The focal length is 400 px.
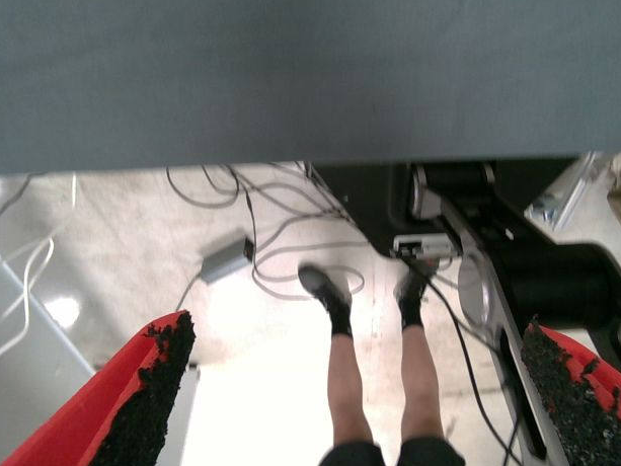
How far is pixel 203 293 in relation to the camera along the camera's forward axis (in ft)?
4.382

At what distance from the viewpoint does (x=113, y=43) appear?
0.616 feet

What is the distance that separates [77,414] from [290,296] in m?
1.298

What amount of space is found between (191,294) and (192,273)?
0.094 m

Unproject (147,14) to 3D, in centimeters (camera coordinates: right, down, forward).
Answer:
(-7.3, -9.8, 18.0)

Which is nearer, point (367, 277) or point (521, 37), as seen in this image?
point (521, 37)

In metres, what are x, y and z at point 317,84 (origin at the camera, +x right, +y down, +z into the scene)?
(0.004, -0.075, 0.202)

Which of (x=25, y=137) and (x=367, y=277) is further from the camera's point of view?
(x=367, y=277)

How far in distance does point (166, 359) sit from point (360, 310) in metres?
1.348

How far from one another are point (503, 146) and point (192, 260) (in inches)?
44.89

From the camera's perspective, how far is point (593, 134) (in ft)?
0.734

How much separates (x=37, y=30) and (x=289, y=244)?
101.3cm

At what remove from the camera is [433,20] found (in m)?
0.183

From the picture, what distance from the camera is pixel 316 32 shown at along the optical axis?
18.6cm

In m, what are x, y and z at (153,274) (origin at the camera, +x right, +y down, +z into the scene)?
(-0.508, 0.133, 1.291)

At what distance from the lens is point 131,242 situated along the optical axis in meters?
1.199

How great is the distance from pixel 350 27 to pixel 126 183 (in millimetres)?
1024

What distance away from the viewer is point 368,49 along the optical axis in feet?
0.627

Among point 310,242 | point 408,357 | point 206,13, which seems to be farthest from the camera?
point 310,242

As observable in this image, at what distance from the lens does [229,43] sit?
0.189 meters

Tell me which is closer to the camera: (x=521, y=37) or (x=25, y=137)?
(x=521, y=37)

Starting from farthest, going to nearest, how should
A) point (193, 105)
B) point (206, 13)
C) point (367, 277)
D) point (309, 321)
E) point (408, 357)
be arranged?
point (309, 321) > point (367, 277) > point (408, 357) > point (193, 105) > point (206, 13)

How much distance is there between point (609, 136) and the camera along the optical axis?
0.738ft
